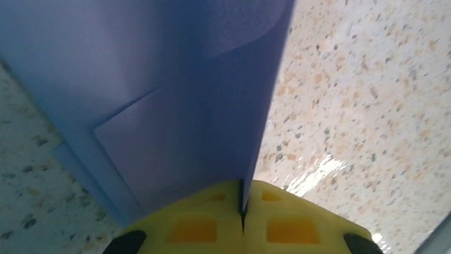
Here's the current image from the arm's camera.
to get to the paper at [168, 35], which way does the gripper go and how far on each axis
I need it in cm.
Left: 2.0 cm; up: 4.7 cm; forward: 1.1 cm
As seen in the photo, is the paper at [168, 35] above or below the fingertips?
Above
